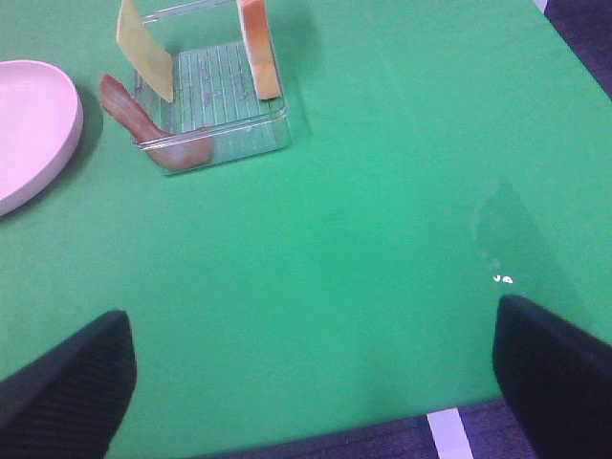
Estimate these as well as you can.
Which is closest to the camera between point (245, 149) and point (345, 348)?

point (345, 348)

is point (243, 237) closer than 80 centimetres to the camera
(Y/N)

Y

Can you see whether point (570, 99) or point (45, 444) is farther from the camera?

point (570, 99)

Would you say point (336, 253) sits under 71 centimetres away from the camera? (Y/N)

Y

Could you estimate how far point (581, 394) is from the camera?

8.7 centimetres

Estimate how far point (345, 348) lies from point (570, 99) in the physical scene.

29.3 centimetres

